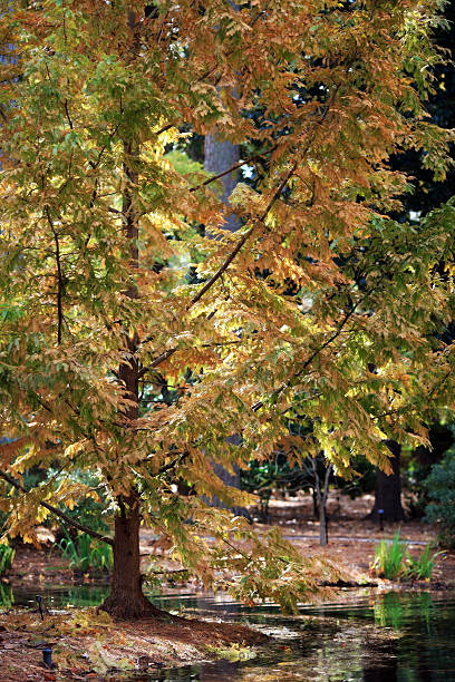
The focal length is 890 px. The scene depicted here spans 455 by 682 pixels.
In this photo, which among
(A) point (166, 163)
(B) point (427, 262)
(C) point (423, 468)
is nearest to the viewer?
(B) point (427, 262)

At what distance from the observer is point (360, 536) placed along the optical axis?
19.6 m

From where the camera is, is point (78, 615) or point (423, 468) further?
point (423, 468)

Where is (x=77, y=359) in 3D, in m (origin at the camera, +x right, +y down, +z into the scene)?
(-1.12, 0.14, 6.62)

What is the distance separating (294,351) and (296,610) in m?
2.41

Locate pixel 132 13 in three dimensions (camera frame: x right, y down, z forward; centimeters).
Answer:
(-96, -331, 897)

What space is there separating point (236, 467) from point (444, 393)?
32.9 feet

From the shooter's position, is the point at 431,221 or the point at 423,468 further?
the point at 423,468

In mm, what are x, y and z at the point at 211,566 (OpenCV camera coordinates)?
(-158, 2207, 8664)

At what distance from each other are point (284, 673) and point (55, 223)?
460 cm

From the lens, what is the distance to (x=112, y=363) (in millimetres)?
6988

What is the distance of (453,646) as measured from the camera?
8.02m

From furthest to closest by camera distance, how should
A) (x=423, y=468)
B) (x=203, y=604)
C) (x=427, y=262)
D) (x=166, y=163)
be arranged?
(x=423, y=468), (x=203, y=604), (x=166, y=163), (x=427, y=262)

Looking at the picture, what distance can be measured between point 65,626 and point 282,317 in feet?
11.4

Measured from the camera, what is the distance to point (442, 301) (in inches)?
331

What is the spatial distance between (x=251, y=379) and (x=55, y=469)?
10.6 meters

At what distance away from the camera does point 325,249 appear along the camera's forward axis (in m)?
7.70

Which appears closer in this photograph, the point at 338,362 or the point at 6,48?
the point at 338,362

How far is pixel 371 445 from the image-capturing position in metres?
7.91

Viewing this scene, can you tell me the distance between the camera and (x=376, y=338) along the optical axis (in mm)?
7488

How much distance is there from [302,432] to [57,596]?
7451 mm

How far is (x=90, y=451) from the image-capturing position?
24.0 ft

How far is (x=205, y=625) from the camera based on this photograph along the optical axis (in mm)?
8992
